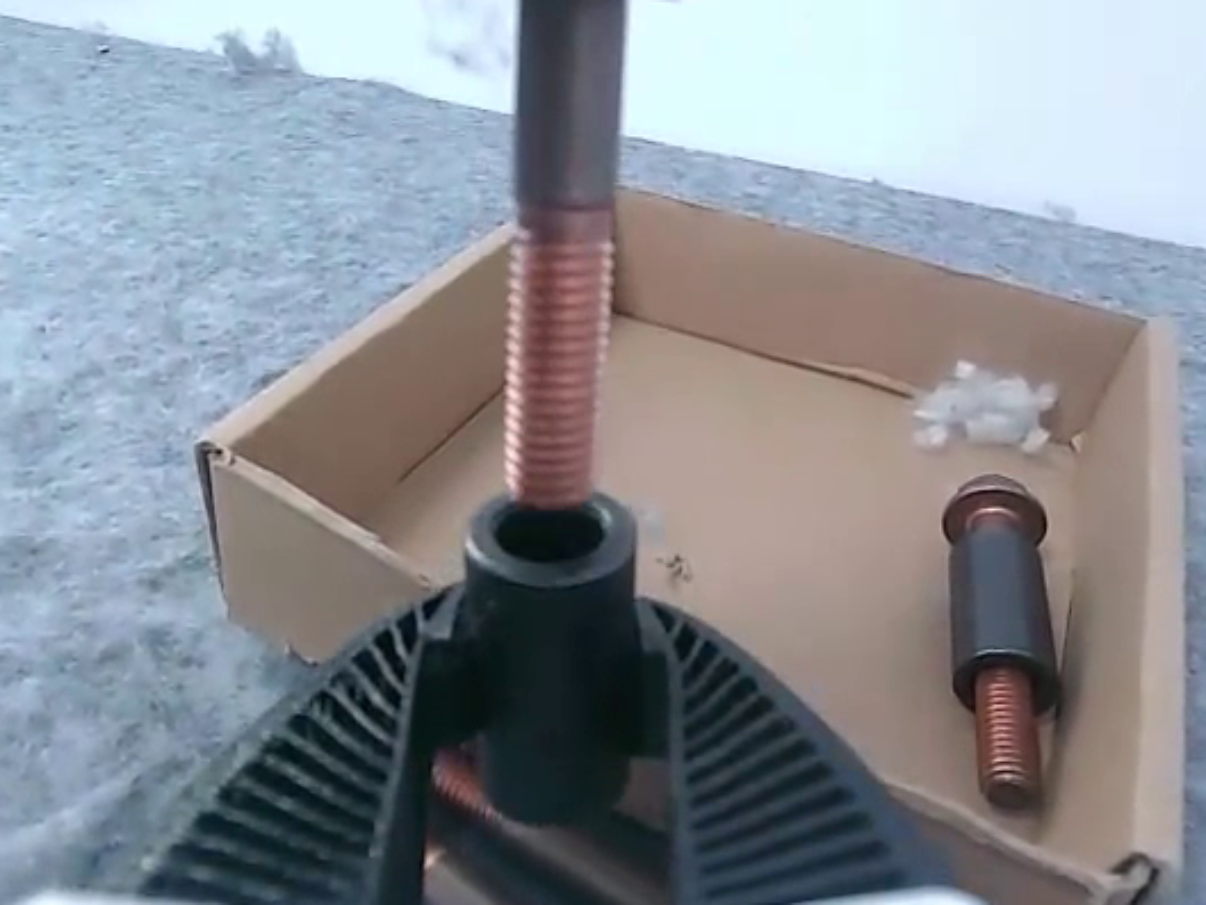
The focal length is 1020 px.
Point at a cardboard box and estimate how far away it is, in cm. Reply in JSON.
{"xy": [297, 539], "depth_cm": 16.6}
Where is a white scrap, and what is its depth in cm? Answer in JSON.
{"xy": [981, 404], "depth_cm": 25.7}
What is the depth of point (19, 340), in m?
0.283
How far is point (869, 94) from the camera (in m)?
0.406
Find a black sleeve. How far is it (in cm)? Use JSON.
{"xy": [548, 577], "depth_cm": 10.1}
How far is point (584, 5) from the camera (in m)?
0.079
